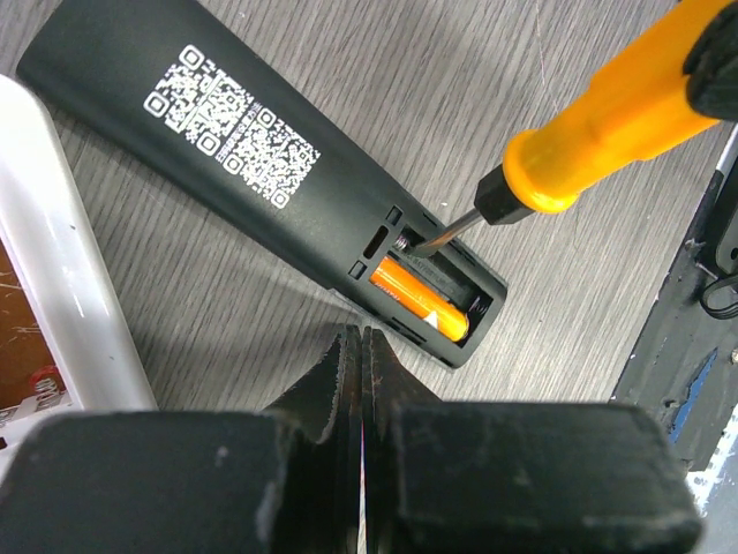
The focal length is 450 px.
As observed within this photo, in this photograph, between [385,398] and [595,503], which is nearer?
[595,503]

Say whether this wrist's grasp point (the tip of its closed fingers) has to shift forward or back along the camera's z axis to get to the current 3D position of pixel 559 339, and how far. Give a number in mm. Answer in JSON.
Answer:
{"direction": "forward", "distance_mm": 48}

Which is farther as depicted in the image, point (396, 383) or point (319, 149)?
point (319, 149)

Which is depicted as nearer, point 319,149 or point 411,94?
point 319,149

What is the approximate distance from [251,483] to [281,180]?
0.320 feet

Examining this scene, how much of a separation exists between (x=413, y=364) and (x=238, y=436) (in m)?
0.138

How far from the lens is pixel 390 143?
145 mm

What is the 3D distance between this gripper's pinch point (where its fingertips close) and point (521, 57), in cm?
11.3

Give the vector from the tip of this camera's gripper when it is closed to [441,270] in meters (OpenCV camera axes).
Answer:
(0.027, -0.021, 0.005)

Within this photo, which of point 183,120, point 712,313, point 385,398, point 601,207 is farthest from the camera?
point 712,313

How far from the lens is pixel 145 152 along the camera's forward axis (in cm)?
10.6

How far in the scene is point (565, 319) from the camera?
196 millimetres

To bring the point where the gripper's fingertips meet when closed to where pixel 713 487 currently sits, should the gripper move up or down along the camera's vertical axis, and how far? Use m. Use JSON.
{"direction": "down", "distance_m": 0.111}

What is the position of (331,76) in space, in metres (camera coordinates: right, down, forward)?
(-0.011, -0.060, 0.133)

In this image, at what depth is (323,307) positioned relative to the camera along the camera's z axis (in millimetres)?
148

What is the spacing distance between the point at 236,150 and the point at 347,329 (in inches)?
2.38

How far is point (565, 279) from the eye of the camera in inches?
7.51

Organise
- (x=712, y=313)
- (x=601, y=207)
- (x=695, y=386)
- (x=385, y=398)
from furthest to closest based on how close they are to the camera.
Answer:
1. (x=695, y=386)
2. (x=712, y=313)
3. (x=601, y=207)
4. (x=385, y=398)

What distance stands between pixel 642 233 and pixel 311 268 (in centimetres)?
16.1

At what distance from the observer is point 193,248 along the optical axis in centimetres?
12.7

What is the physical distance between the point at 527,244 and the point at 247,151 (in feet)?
0.376

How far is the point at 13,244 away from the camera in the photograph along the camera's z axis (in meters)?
0.094

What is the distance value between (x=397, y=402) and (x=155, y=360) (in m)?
0.081

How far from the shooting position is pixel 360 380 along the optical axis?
97 mm

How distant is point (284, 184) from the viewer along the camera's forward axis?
11.9cm

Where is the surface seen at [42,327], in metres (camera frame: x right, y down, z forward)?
(-0.072, 0.010, 0.099)

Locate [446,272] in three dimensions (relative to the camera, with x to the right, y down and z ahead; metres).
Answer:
(0.026, -0.002, 0.155)
